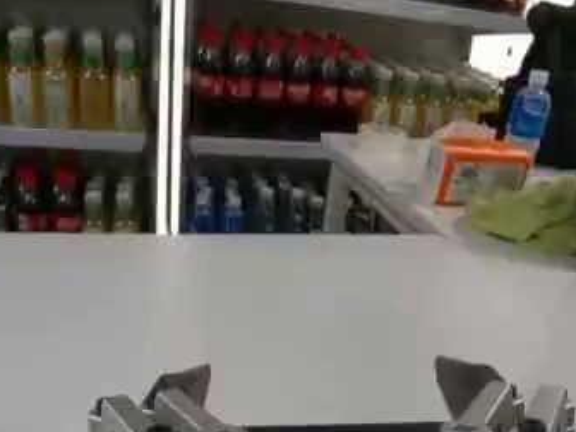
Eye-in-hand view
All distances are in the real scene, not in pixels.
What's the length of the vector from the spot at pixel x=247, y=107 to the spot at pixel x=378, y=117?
Approx. 33 centimeters.

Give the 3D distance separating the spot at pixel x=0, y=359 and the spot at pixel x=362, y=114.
Approx. 118 centimeters.

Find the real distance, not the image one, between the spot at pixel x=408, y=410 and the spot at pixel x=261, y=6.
Approx. 139 centimeters.

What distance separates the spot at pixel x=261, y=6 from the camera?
Approx. 158 centimeters.

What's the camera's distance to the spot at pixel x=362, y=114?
Approx. 146 centimeters.

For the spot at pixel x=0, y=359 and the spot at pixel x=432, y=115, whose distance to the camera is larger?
The spot at pixel x=432, y=115.

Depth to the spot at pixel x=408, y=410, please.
Approx. 39 centimeters.

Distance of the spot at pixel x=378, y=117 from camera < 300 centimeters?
Yep.

